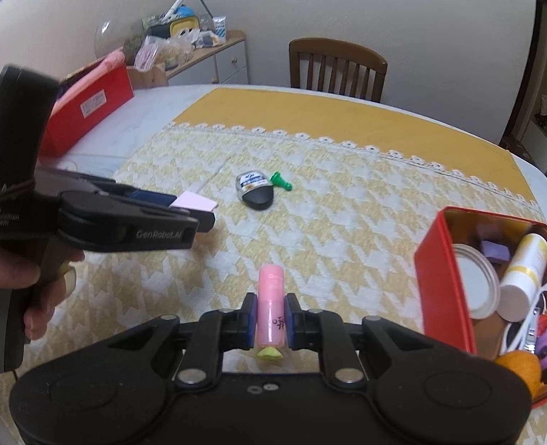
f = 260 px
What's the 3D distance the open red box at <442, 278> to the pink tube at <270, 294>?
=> They're about 13.7 centimetres apart.
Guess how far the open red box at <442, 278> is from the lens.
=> It's about 17.4 centimetres away.
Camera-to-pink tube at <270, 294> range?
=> Depth: 14.0 centimetres.
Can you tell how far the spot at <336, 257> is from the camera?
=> 24.4 centimetres.
